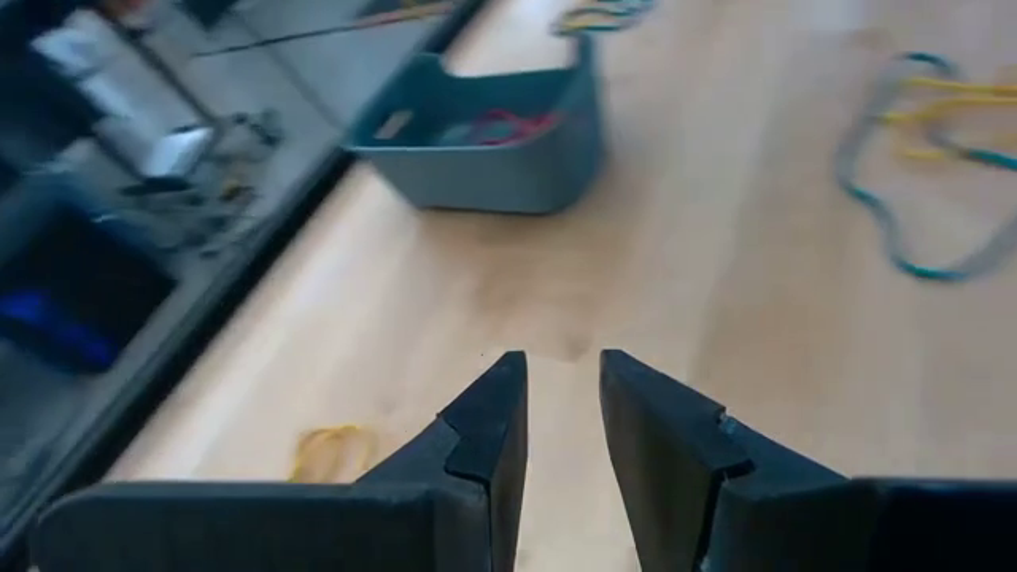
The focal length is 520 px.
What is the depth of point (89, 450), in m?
0.302
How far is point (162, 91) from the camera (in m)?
2.768
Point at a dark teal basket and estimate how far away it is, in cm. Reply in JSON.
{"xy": [456, 156], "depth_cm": 27.1}
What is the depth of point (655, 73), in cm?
34.8
